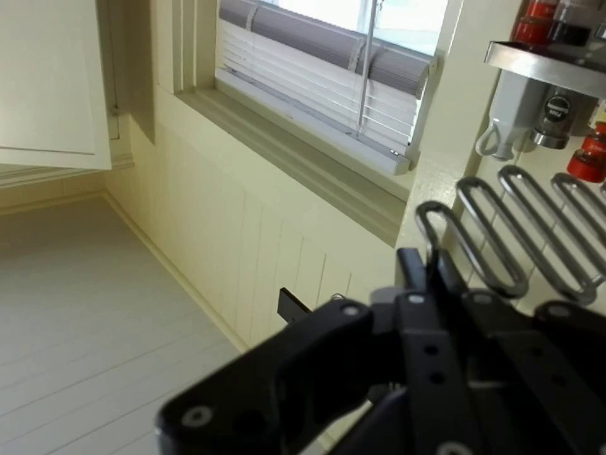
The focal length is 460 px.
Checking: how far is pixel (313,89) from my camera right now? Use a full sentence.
Measured from the camera, pixel (313,89) is 104.0 centimeters away.
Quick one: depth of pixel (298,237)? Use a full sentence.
The estimated depth of pixel (298,237) from the camera is 108.8 centimeters.
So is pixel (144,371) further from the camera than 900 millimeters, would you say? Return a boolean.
true
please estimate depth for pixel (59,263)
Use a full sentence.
The distance between the lens and pixel (59,263) is 169.8 centimeters.
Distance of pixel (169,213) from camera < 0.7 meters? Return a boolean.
false
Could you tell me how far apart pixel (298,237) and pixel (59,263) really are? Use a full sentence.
Measured in 3D, the distance from pixel (298,237) to pixel (59,263) is 104.6 centimeters.
